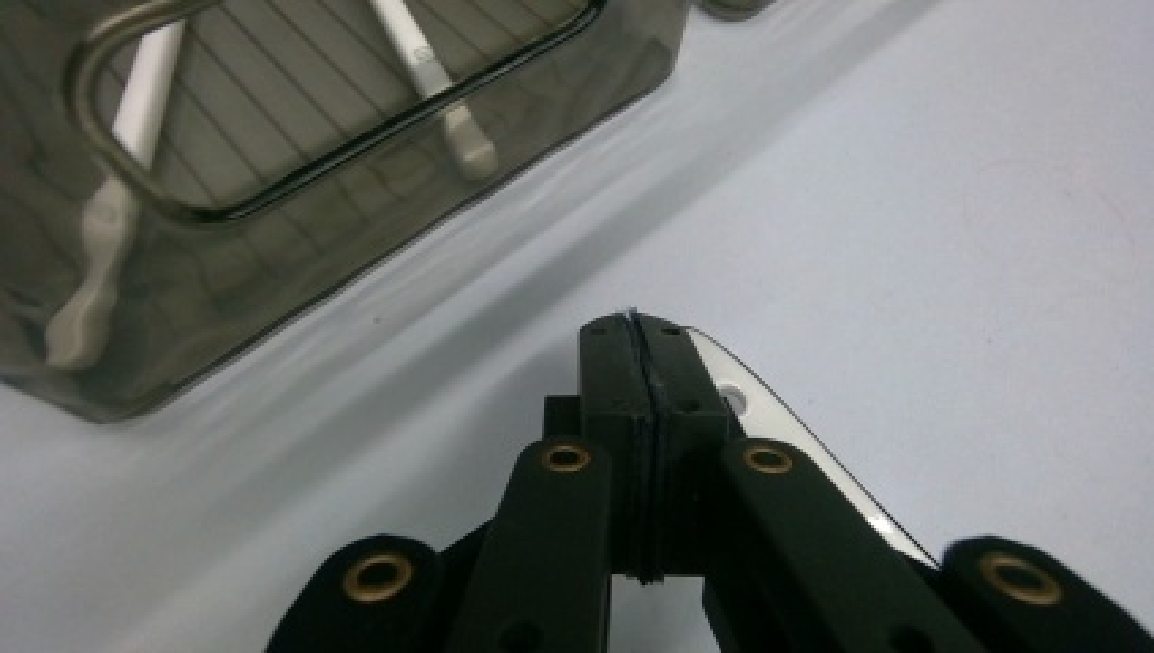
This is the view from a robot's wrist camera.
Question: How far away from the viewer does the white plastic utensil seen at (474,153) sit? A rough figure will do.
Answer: roughly 0.12 m

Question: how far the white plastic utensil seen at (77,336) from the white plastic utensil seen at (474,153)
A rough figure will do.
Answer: roughly 0.07 m

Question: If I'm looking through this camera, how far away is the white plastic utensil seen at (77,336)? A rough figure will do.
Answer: roughly 0.09 m

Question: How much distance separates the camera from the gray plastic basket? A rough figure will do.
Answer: roughly 0.13 m

